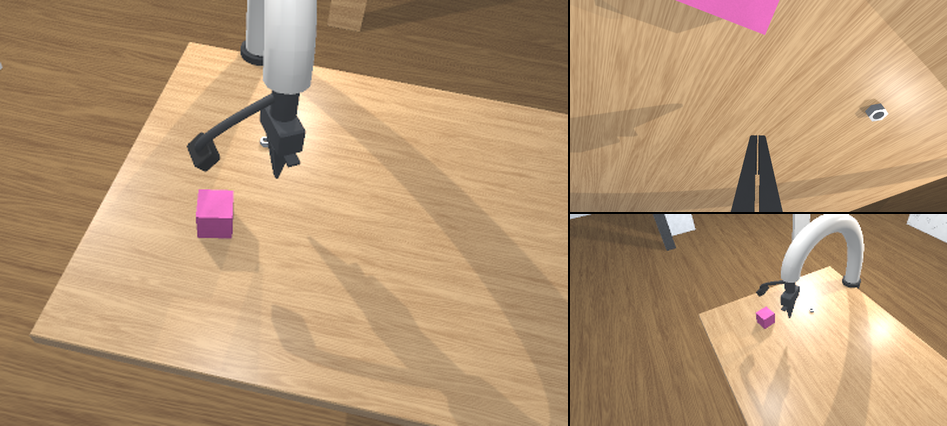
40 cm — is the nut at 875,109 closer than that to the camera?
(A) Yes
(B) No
A
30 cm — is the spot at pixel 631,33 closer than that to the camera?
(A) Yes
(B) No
A
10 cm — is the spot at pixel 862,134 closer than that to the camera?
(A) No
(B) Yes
A
